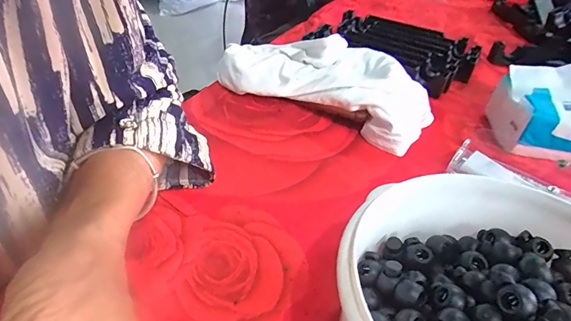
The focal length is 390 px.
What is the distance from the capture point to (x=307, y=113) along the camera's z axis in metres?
0.41

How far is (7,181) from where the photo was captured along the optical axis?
0.19 m

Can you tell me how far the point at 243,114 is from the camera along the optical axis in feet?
1.34

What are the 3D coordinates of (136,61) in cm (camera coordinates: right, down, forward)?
(-10.0, -6.6, 25.3)

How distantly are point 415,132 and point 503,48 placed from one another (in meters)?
0.34

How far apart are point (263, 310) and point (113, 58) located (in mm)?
185

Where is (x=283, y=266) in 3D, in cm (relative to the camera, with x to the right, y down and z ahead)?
(-0.2, 7.2, 26.1)

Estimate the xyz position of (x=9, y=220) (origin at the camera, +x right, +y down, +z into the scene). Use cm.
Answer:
(-14.8, 3.2, 20.0)

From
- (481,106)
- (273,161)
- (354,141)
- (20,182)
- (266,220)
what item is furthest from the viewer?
(481,106)

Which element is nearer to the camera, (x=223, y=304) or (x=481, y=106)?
(x=223, y=304)

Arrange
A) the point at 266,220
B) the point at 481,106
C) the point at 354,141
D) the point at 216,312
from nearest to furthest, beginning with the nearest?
the point at 216,312 → the point at 266,220 → the point at 354,141 → the point at 481,106

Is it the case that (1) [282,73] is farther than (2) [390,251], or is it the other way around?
(1) [282,73]

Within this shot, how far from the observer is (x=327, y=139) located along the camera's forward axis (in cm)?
38.5

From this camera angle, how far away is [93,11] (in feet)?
0.73

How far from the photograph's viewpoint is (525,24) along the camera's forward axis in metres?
0.72

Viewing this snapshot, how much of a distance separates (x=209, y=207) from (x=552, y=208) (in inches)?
8.65

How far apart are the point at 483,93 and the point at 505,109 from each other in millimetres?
110

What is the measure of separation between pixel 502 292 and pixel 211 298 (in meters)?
0.16

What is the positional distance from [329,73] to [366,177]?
128 mm

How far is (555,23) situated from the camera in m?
0.62

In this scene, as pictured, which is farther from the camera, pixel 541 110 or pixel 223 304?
pixel 541 110

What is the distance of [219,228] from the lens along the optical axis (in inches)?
10.84

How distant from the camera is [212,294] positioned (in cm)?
24.0
